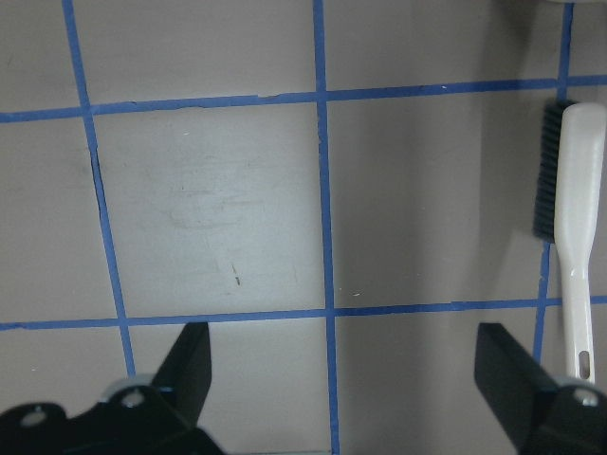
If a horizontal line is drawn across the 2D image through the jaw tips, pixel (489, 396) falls below it.
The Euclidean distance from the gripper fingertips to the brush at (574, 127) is 13.6 in.
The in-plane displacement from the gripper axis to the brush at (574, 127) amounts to 8.5 in right and 3.0 in up.
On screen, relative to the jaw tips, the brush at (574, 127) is higher.
